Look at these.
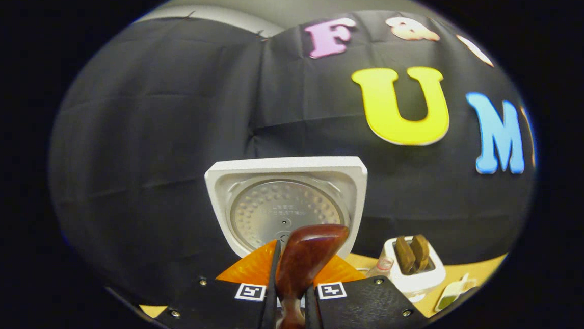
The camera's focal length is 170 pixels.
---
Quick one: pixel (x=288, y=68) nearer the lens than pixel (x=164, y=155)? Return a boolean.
false
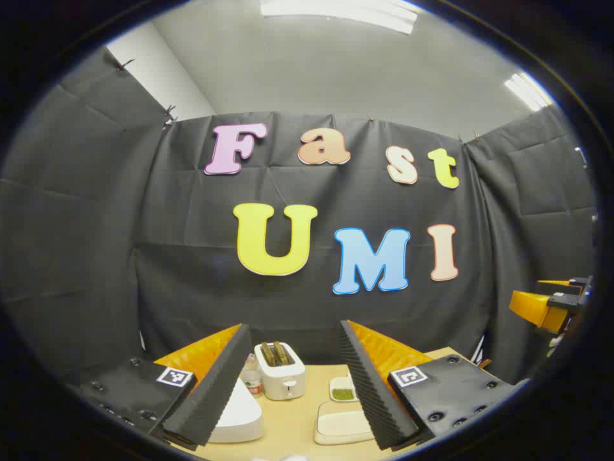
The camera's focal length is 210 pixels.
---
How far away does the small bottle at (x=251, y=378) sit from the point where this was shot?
Looks like 476 mm.
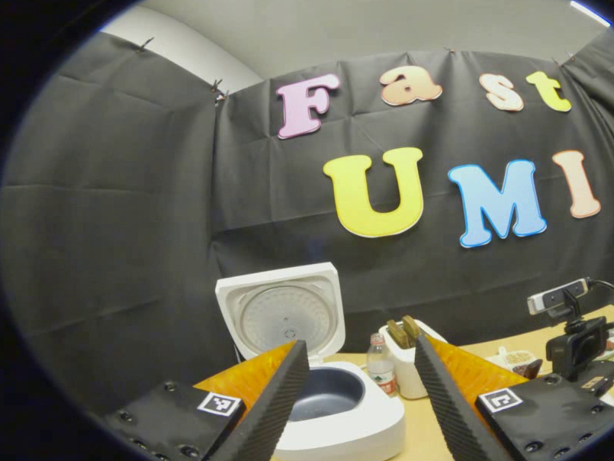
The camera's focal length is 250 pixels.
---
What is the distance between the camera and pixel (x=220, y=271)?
Around 997 mm.
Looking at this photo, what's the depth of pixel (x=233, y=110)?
Around 1075 mm.
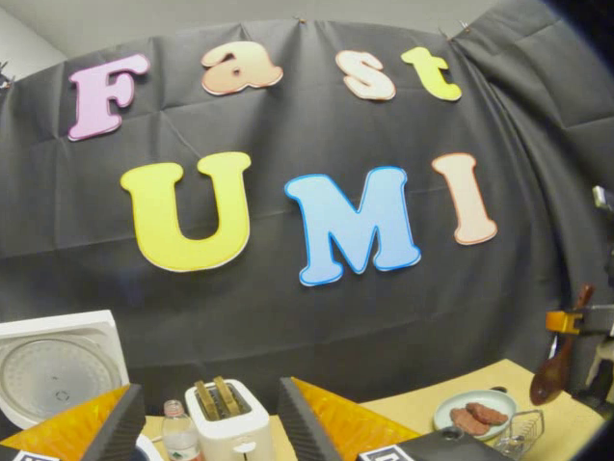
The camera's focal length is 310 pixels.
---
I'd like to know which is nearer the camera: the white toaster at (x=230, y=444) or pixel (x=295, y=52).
I'd say the white toaster at (x=230, y=444).
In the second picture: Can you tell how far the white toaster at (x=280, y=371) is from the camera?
Roughly 481 mm from the viewpoint.
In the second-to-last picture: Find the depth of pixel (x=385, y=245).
Roughly 791 mm.
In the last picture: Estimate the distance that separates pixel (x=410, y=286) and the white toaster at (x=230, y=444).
About 616 mm.
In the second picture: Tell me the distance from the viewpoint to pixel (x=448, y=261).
Somewhere near 787 mm.
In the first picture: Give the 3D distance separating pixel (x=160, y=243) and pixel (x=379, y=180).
984 mm or so.
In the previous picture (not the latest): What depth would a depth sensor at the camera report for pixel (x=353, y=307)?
Its depth is about 816 mm.
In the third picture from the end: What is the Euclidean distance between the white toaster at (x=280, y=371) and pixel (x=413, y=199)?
About 977 mm apart.
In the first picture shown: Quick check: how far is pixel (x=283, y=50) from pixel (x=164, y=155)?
It comes to 810 mm.
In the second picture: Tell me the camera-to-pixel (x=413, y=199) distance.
I'd estimate 895 mm.
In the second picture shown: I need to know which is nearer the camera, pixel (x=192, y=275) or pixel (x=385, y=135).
Pretty sure it's pixel (x=192, y=275).
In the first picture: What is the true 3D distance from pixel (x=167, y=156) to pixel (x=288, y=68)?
Close to 705 mm.
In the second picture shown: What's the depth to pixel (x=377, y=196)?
I'd estimate 897 mm.
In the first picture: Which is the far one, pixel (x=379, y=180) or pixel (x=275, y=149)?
Pixel (x=275, y=149) is further away.
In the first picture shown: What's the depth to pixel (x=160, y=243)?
Approximately 500 mm.
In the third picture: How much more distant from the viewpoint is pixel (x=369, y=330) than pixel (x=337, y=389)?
Pixel (x=369, y=330) sits 289 mm further back.
